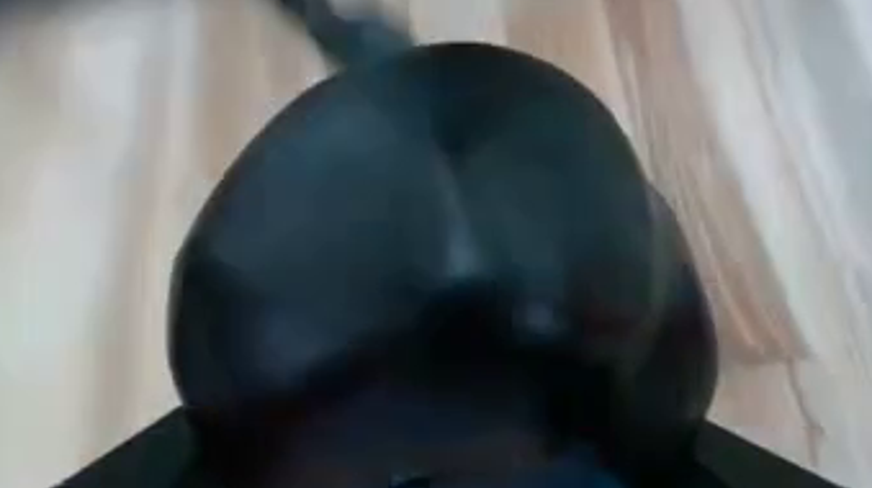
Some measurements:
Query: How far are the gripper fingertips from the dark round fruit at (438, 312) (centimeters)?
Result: Roughly 4.4cm
